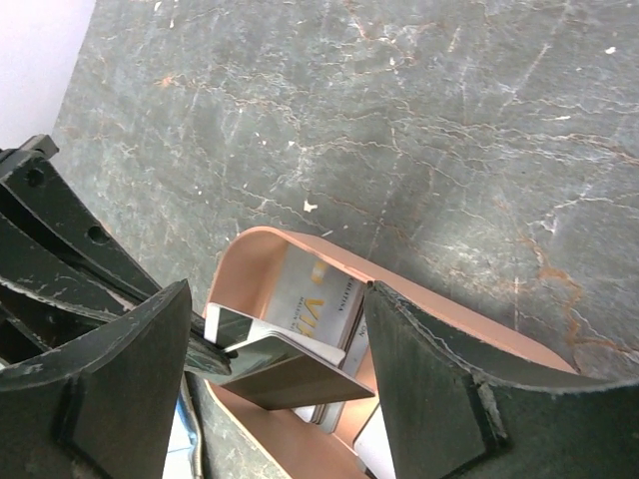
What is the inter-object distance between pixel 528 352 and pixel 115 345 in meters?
0.14

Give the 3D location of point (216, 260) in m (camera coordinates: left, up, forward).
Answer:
(0.077, -0.016, 0.314)

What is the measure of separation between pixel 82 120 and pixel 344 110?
42.7cm

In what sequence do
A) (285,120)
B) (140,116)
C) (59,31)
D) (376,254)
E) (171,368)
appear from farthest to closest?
(59,31), (140,116), (285,120), (376,254), (171,368)

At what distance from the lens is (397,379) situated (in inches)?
4.30

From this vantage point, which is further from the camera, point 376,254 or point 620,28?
point 376,254

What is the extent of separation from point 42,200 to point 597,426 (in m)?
0.19

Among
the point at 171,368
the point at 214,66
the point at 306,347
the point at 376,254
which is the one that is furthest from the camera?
the point at 214,66

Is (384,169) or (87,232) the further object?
(384,169)

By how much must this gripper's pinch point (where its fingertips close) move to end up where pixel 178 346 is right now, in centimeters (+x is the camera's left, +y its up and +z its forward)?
(2.7, -1.5, -2.3)

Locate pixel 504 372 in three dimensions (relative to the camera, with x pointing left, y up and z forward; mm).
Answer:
(-30, -22, 74)

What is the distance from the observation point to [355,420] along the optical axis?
8.56 inches

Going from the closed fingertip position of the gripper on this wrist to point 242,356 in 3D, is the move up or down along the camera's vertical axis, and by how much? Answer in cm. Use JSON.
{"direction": "down", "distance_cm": 3.3}

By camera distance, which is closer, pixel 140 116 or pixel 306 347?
pixel 306 347

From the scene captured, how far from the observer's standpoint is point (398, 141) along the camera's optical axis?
0.745 feet

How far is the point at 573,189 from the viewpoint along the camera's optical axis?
175mm

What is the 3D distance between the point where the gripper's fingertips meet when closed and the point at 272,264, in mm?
108

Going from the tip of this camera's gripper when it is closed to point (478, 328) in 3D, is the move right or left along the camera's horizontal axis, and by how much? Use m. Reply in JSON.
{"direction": "right", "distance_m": 0.074}

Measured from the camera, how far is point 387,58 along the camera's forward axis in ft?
0.78

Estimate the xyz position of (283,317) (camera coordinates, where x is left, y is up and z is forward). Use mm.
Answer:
(21, -45, 244)

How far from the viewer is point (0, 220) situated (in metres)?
0.15

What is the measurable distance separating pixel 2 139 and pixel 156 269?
482 mm

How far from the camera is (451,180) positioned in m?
0.21

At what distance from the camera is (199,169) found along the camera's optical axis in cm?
34.2

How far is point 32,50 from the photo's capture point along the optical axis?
1.928 feet

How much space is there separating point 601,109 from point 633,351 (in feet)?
0.29

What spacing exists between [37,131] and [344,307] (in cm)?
67.4
